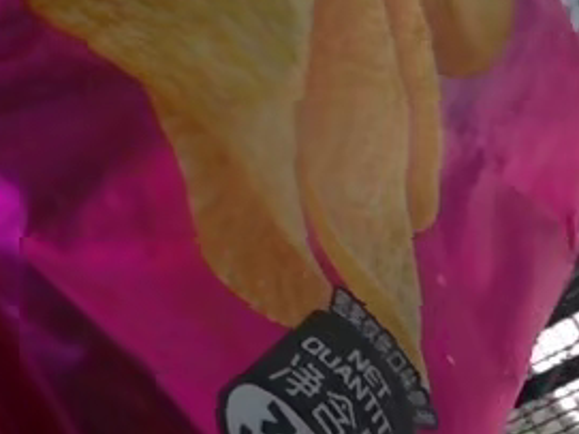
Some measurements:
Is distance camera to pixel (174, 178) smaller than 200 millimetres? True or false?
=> true
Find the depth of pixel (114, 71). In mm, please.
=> 71 millimetres
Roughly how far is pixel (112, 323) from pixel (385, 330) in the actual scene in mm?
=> 31 millimetres
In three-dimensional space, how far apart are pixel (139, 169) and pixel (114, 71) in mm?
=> 8 millimetres
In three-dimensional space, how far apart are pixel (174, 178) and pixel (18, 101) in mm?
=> 13 millimetres
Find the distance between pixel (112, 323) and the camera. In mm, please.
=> 65 millimetres
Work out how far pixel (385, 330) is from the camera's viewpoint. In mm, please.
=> 86 millimetres
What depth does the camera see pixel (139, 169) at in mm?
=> 71 millimetres
